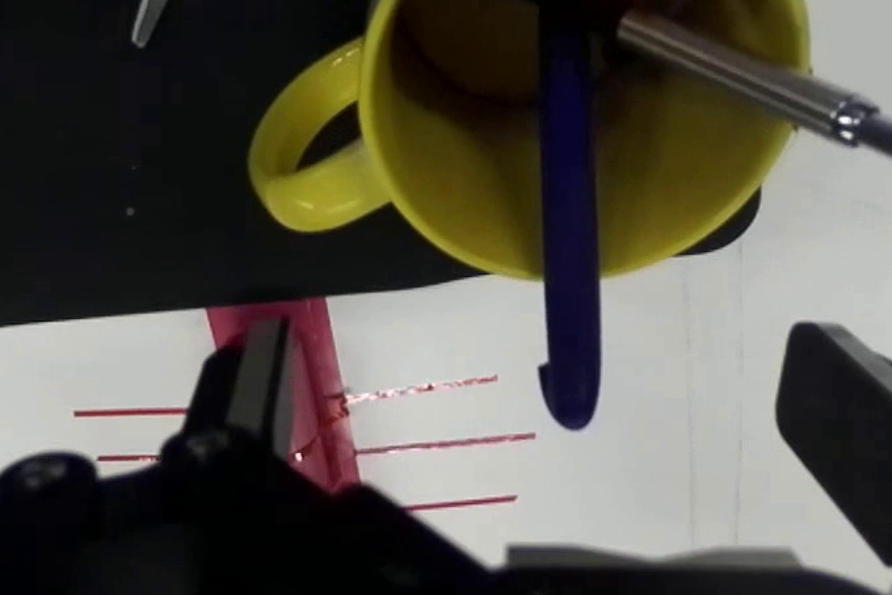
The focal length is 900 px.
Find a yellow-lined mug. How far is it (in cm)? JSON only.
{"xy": [438, 67], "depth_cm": 25.6}
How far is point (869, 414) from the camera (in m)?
0.131
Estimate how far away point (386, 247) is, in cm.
29.8
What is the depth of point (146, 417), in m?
0.353
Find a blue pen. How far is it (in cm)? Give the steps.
Position in the image: (566, 54)
Endpoints: (569, 19), (569, 428)
Apparent size = 428 − 19 = 409 px
Actual size ≈ 8.7 cm
Distance from the camera = focal length × actual size ÷ apparent size = 900 × 8.7 ÷ 409 = 19.1 cm
